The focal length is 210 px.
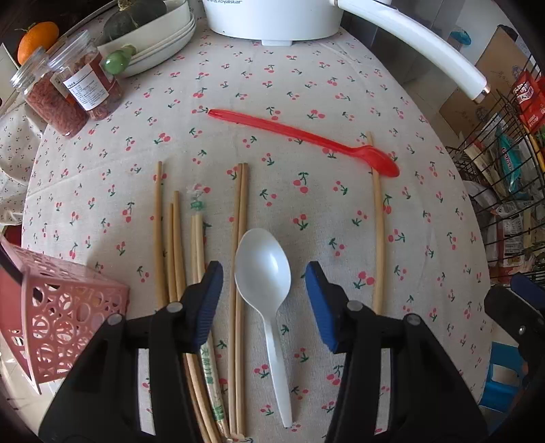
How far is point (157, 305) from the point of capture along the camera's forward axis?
0.13 m

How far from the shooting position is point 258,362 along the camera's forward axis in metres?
0.12

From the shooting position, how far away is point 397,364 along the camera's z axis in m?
0.05

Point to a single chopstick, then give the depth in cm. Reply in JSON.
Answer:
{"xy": [377, 221], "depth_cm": 14.9}

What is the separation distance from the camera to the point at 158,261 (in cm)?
14.1

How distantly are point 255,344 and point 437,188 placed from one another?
0.717 feet

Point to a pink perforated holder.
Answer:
(61, 313)

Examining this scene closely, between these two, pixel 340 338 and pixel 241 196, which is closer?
pixel 340 338

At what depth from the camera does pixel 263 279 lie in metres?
0.13

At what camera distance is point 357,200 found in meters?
0.16

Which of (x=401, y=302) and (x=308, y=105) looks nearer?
(x=401, y=302)

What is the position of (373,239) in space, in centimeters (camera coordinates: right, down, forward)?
(8.6, 2.0, 14.6)

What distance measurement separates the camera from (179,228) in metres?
0.15

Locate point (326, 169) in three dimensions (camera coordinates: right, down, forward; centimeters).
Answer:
(5.2, -3.7, 16.5)

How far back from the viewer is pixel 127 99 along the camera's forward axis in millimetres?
197

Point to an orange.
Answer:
(35, 39)

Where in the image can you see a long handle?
(408, 34)

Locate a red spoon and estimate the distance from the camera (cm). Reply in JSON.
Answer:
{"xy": [306, 136], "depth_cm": 17.0}

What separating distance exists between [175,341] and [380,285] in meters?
0.14

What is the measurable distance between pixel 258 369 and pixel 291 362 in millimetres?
24

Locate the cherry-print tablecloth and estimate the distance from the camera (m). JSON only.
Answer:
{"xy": [306, 85], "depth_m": 0.195}

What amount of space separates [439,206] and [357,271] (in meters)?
0.11

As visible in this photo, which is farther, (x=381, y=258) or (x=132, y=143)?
(x=132, y=143)
